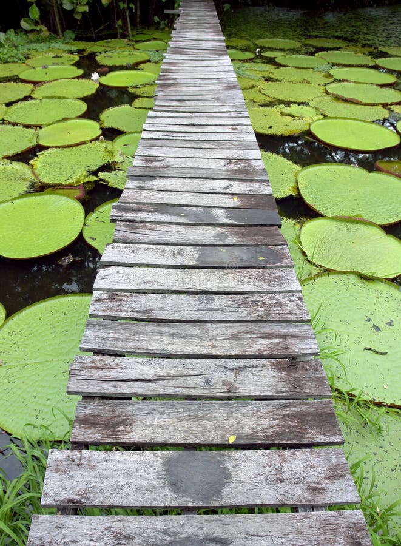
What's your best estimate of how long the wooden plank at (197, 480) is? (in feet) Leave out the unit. 3.4
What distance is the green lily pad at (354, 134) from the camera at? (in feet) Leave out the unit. 12.8
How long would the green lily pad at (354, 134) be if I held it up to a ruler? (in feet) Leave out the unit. 2.7
